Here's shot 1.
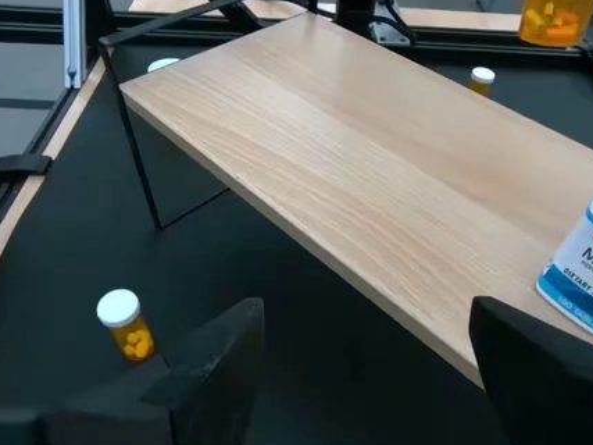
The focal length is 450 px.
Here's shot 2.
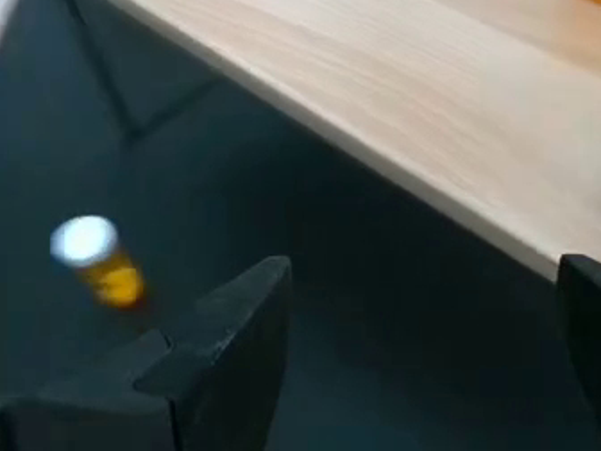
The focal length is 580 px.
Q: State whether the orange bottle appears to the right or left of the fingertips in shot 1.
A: Right.
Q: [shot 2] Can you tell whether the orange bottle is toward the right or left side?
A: Left.
